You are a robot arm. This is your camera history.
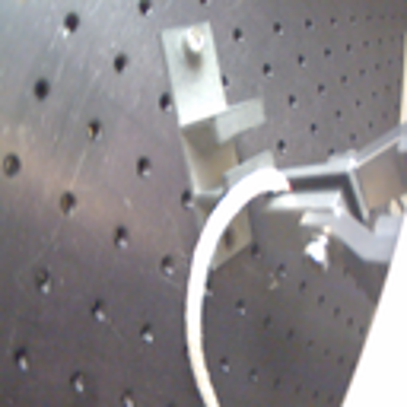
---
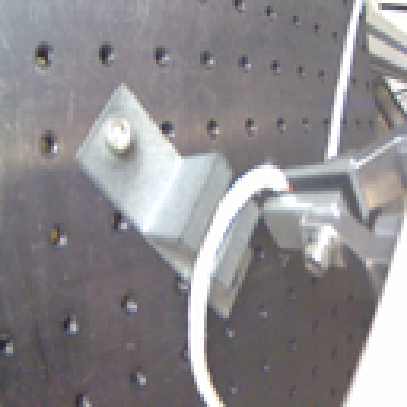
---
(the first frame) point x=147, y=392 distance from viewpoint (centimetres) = 13.8
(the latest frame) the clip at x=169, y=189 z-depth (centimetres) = 13.0
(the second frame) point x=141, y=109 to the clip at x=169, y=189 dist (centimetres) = 2.6
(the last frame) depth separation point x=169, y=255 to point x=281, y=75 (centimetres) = 4.5
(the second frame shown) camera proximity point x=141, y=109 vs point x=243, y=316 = point x=141, y=109
